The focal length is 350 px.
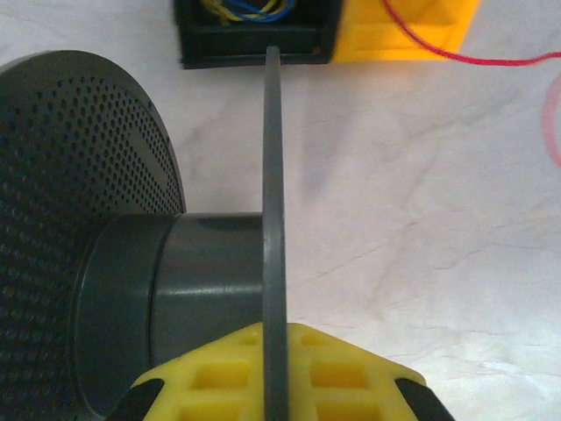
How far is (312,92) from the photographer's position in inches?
11.88

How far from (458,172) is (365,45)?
0.148 meters

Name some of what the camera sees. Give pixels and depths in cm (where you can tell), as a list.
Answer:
- spool (174, 253)
- tabletop (421, 219): 30.8 cm

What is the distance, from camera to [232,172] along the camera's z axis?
0.276 meters

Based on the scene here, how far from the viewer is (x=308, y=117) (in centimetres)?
29.7

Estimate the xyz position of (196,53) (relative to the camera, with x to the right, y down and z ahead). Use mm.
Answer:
(-57, -114, 246)

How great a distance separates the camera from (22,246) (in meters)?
0.090

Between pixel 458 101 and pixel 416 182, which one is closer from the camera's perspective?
pixel 416 182

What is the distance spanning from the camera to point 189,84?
0.278 meters

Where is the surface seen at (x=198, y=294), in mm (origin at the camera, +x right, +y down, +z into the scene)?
(-26, 28, 115)

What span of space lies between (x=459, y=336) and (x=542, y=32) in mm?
343

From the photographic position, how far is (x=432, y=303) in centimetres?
29.9

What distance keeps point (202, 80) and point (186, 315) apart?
221 millimetres

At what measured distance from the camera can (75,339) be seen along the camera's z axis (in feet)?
0.363

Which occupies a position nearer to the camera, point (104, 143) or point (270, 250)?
point (270, 250)

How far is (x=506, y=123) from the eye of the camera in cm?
34.7

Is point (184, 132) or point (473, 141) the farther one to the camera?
point (473, 141)

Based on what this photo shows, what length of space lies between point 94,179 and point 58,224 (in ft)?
0.078
